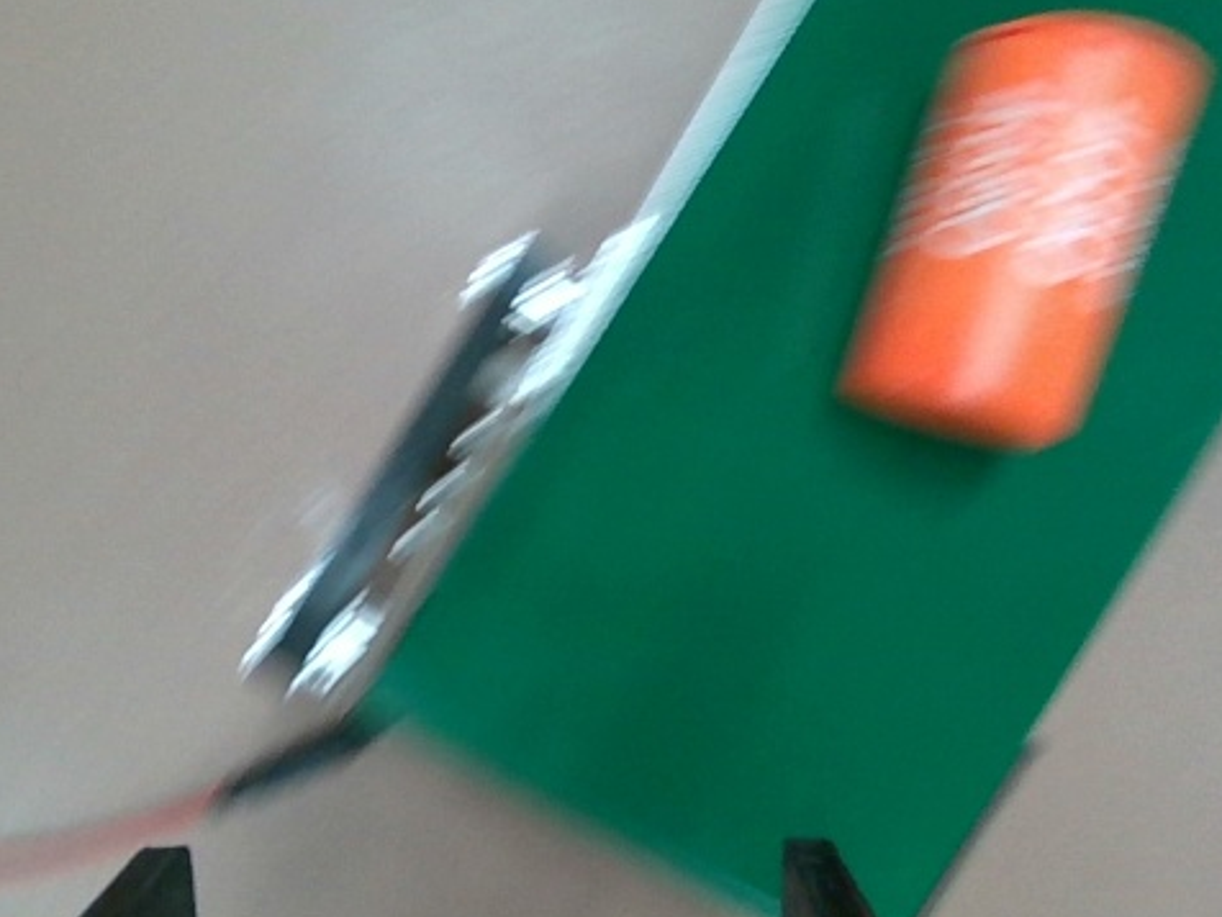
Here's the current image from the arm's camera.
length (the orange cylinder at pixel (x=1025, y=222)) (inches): 3.8
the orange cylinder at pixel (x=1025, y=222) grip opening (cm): 6.0
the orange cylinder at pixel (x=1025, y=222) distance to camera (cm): 21.7
